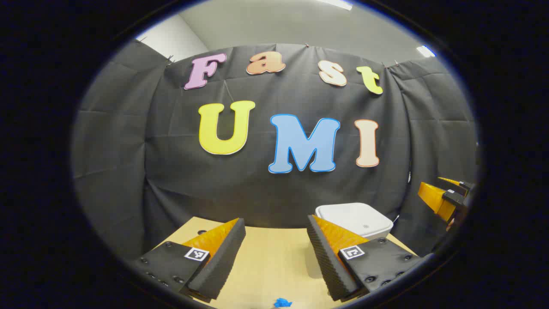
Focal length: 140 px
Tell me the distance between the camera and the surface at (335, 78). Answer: That's 0.656 m.
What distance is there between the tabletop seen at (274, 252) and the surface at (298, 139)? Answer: approx 0.631 m
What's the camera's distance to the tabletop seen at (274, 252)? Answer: Maybe 0.480 m.
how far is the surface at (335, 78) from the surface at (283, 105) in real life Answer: About 0.416 m apart.
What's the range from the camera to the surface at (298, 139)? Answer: It's 0.671 m away.
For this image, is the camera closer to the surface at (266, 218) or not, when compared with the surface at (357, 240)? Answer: no
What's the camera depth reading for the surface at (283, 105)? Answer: Approximately 0.675 m.
